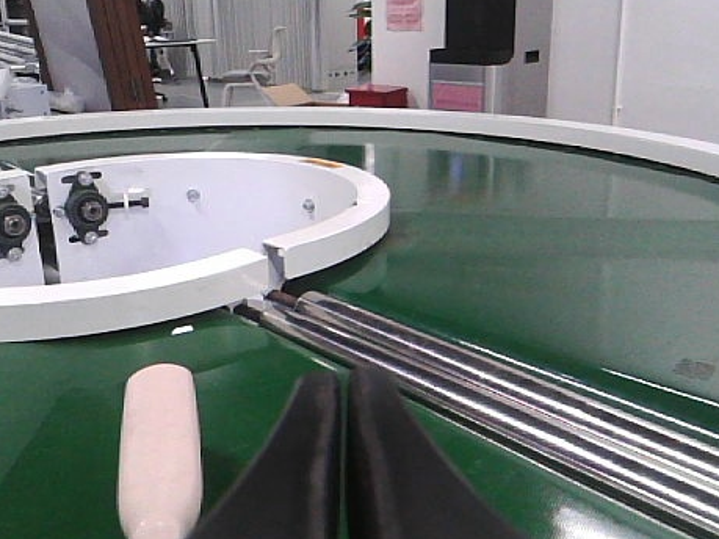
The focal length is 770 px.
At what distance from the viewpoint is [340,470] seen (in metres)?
0.10

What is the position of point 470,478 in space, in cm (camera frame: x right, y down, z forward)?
(6.2, 11.6, 44.0)

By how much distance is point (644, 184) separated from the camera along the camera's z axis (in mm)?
1088

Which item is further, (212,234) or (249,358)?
(212,234)

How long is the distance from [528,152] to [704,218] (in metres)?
0.44

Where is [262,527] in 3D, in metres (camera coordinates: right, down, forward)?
(-0.010, 0.026, 0.081)

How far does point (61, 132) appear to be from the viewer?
1.57 m

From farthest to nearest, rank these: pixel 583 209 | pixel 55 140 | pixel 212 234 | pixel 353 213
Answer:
1. pixel 55 140
2. pixel 212 234
3. pixel 583 209
4. pixel 353 213

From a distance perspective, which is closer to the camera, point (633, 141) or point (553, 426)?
point (553, 426)

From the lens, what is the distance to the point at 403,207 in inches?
39.33

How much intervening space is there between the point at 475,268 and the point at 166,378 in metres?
0.41

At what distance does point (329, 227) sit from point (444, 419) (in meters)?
0.31

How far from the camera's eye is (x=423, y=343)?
0.61 metres

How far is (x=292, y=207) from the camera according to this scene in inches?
43.24

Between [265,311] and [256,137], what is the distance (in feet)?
3.10

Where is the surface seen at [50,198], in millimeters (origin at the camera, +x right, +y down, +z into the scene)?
(-431, -100, 1068)

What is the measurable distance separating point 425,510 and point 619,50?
3.71 meters

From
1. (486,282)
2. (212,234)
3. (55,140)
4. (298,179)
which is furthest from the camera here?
(55,140)

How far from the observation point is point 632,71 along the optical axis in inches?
136.06

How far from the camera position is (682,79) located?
3.32 meters

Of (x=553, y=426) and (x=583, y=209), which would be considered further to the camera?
(x=583, y=209)

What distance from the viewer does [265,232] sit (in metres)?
1.13
